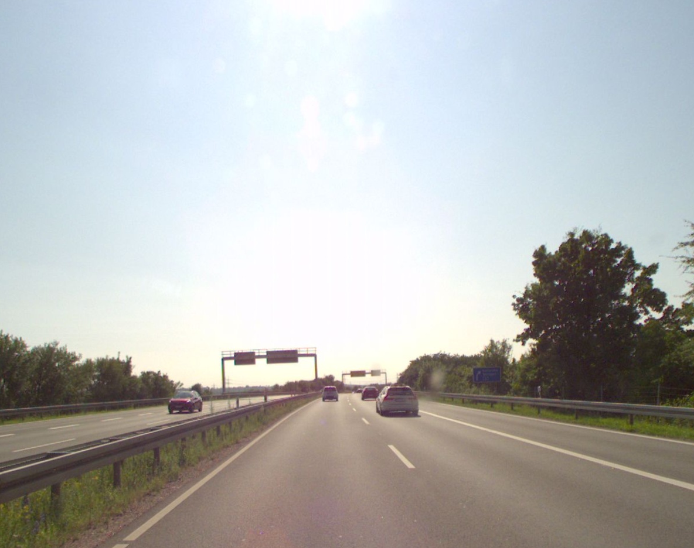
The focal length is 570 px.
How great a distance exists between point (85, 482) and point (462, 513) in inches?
216

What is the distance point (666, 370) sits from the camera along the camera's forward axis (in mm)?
21904

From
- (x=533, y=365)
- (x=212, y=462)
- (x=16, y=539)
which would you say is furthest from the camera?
(x=533, y=365)

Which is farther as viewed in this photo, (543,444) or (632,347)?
(632,347)

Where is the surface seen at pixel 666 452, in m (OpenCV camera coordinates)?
(6.77, 3.79, 12.01)

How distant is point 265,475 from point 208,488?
4.54ft

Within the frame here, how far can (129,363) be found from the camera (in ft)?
190

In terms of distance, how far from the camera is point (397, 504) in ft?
21.9

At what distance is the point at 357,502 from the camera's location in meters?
6.91

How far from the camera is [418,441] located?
47.3ft

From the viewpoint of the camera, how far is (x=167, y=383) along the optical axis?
231 ft

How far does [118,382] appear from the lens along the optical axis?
176ft

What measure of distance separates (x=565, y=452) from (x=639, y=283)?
22.6 metres

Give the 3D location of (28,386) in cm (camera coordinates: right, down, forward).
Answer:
(-2170, 749, 3673)

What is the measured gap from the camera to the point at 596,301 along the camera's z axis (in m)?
28.2

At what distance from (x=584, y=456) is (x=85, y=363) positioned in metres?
50.3

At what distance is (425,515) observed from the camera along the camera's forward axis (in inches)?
245

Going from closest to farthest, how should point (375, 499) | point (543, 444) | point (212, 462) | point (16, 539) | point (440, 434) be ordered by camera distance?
point (16, 539) → point (375, 499) → point (212, 462) → point (543, 444) → point (440, 434)

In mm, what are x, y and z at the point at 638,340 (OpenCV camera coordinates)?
(12012, 2834, 24191)

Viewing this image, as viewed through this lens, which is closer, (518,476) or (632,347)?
(518,476)

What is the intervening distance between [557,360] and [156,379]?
171 ft

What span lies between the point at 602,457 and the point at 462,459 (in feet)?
9.18

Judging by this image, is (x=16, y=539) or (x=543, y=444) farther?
(x=543, y=444)
